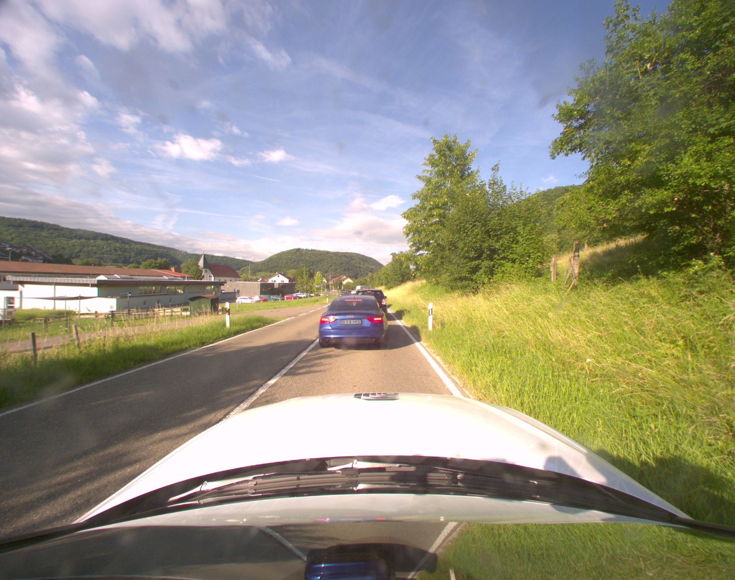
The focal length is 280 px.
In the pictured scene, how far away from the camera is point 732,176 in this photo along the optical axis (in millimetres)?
4187

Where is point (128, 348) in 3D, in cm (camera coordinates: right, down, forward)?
(-554, 134, 625)

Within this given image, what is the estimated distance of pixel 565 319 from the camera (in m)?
6.22

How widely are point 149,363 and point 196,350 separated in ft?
4.23

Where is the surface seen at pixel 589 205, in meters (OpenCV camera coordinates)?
(5.39, -2.02, 6.83)

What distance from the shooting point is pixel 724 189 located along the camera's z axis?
5178mm

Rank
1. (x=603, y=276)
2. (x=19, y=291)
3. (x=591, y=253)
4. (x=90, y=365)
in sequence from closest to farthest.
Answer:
(x=90, y=365)
(x=603, y=276)
(x=591, y=253)
(x=19, y=291)

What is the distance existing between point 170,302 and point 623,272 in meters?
65.8

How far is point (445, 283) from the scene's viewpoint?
2107 centimetres

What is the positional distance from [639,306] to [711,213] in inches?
105

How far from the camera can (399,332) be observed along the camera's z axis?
9.73 metres

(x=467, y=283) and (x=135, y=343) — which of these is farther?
(x=467, y=283)

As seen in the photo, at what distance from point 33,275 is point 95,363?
6876 centimetres

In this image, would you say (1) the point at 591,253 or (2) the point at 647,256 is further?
(1) the point at 591,253

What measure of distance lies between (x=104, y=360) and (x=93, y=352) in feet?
1.41

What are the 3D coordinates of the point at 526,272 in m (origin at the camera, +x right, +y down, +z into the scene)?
(8.48, -0.90, 15.20)

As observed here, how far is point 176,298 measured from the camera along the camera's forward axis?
182 ft

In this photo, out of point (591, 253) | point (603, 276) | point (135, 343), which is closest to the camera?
point (135, 343)

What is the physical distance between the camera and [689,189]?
5155 millimetres

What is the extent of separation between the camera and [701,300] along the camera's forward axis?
478 cm

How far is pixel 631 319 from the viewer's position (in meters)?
5.23

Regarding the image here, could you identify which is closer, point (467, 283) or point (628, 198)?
point (628, 198)

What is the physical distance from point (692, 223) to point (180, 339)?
12.6 meters
